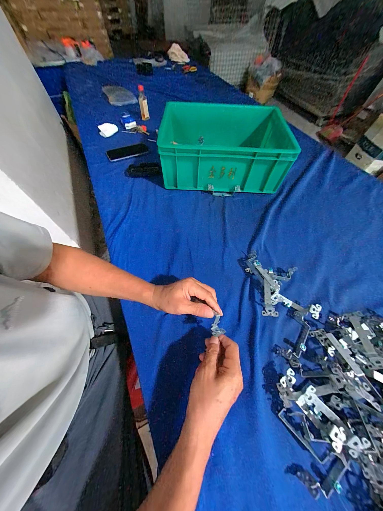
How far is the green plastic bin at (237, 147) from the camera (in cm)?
58.7
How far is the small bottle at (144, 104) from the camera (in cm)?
76.1
